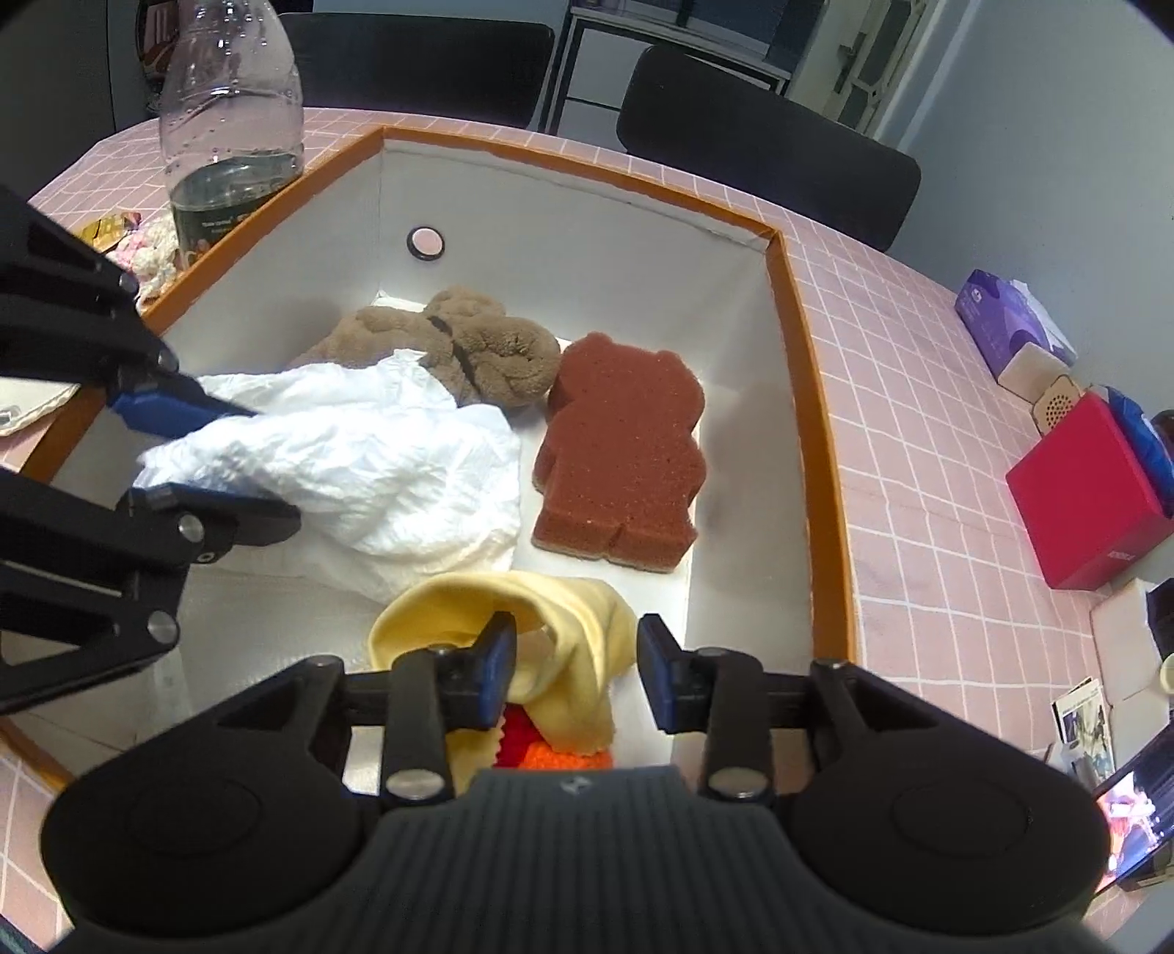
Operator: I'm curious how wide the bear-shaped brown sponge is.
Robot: 3.0 inches or so.
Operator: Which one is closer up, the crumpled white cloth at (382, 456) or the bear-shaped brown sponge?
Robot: The crumpled white cloth sits closer.
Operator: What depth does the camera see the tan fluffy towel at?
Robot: About 9.4 inches from the camera.
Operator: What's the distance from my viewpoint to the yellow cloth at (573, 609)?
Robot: It's 5.3 inches away.
